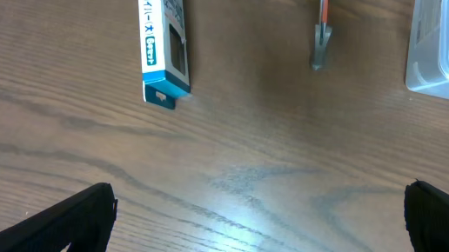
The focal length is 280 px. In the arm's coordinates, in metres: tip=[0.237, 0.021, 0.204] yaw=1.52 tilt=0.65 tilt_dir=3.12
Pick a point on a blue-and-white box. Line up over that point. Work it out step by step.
Blue-and-white box: at (165, 78)
Going straight down, the gripper lands at: (269, 164)
Error right in the image ~ -0.092 m
Error up in the image ~ 0.077 m
Image right, in the arm's axes = (cos(yaw), sin(yaw)) = (cos(1.52), sin(1.52)) = (0.051, 0.999)
Image up, in the arm's axes = (-sin(yaw), cos(yaw)) = (-0.999, 0.051)
Move = error right * image right + error up * image up = -0.092 * (0.051, 0.999) + 0.077 * (-0.999, 0.051) = (-0.082, -0.088) m
New position = tip + move = (0.237, 0.021) + (-0.082, -0.088) = (0.155, -0.067) m
Length of the move = sqrt((-0.082)**2 + (-0.088)**2) = 0.120 m
Lined up already (within 0.02 m)? 0.120 >= 0.02, so no
